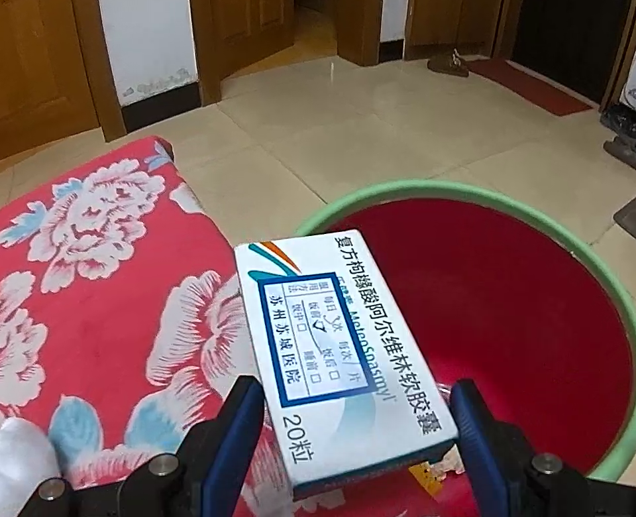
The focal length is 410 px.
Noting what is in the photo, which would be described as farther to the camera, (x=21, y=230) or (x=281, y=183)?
(x=281, y=183)

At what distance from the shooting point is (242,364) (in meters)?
0.176

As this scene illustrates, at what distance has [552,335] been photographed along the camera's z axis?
0.283 meters

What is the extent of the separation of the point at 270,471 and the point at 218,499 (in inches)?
2.98

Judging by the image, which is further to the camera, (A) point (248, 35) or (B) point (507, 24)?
(B) point (507, 24)

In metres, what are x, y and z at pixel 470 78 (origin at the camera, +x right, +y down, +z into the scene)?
(0.807, -0.997, 1.960)

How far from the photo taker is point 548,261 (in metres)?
0.271

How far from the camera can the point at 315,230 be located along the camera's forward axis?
274 millimetres

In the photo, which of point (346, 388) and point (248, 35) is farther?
point (248, 35)

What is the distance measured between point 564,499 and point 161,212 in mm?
263

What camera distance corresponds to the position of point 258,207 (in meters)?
1.162

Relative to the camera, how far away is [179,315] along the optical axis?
19.7 cm

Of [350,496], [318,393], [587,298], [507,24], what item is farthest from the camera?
[507,24]

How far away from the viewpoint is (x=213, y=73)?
1.635 m

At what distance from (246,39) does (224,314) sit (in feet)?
7.076

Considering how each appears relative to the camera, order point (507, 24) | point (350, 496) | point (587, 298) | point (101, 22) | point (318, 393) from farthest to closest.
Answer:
1. point (507, 24)
2. point (101, 22)
3. point (587, 298)
4. point (350, 496)
5. point (318, 393)

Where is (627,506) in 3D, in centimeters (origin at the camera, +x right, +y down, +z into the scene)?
(6.2, 5.0, 5.3)

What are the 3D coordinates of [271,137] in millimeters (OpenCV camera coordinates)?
(-175, -445, 1455)

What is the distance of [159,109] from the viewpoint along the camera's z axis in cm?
158.2

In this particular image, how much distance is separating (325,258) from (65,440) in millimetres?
145

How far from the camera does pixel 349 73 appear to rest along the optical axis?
194.6 cm

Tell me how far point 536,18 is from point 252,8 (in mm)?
1746

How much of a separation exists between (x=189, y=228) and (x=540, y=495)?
23.0 centimetres
